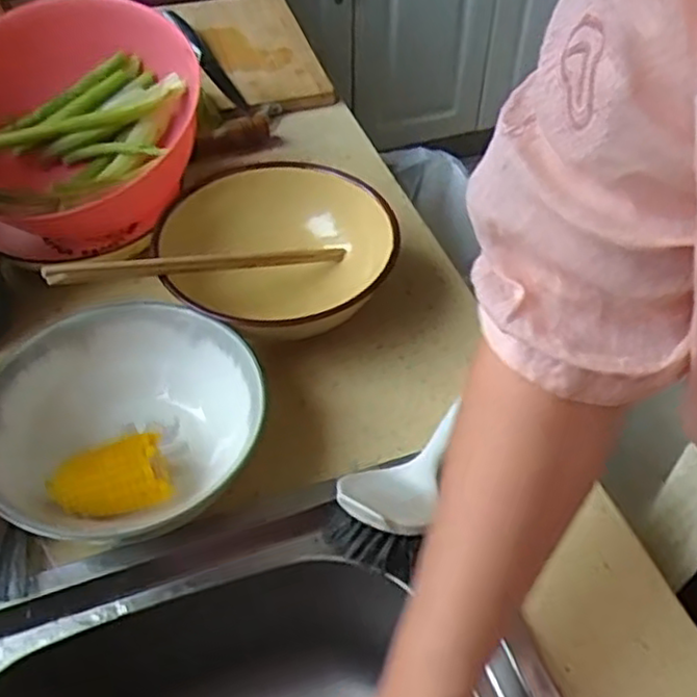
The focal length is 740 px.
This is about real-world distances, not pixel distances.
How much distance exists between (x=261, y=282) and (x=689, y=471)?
0.35m

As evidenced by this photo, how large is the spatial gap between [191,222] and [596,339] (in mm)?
342

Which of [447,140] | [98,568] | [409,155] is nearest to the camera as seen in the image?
[98,568]

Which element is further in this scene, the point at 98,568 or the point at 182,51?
the point at 182,51

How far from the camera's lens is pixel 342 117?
2.468 ft

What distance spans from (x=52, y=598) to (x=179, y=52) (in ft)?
1.34

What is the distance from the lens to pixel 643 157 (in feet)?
0.82

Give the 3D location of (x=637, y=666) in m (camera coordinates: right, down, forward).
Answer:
(0.166, 0.183, 0.429)

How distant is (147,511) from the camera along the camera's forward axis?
46.4 cm

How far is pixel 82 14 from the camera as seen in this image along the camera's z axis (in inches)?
21.85

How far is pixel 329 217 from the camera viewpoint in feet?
1.86

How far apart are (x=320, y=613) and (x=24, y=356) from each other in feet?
0.92

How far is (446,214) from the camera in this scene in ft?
2.82

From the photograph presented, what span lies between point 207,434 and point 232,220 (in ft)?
0.60

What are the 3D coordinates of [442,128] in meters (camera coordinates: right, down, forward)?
(0.220, -0.514, 1.738)

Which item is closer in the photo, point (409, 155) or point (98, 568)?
point (98, 568)

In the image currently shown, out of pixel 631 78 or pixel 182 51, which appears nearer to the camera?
pixel 631 78

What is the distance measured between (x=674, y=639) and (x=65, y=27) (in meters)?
0.59

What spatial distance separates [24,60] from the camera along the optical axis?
0.58 m

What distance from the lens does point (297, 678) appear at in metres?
0.56

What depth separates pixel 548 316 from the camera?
32.6 cm

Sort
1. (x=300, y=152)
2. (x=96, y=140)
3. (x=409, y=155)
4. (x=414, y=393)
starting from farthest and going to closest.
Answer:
(x=409, y=155), (x=300, y=152), (x=96, y=140), (x=414, y=393)

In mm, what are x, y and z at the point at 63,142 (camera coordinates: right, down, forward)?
(-227, -165, 595)
